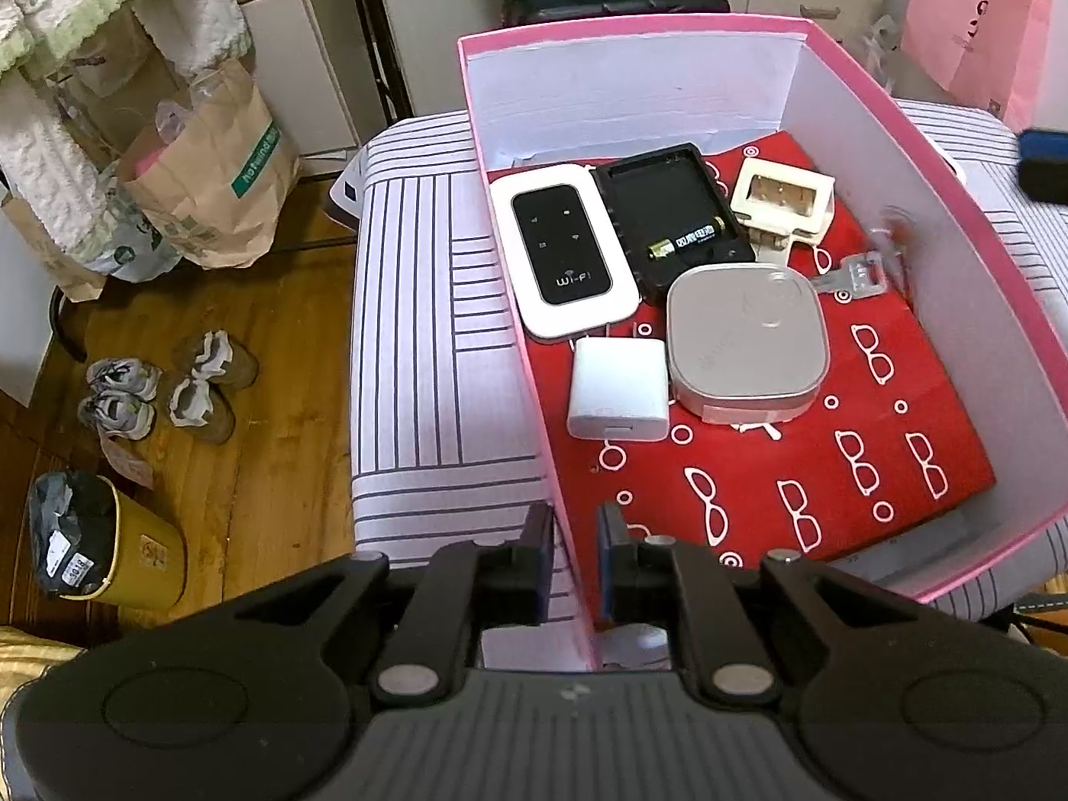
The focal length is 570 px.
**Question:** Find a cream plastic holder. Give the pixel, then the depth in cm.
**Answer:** x=782, y=198, 28 cm

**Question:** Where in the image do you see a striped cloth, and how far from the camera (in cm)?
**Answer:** x=427, y=339, 29 cm

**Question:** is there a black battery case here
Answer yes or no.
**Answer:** yes

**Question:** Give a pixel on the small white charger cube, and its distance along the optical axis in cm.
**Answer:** x=620, y=400, 24 cm

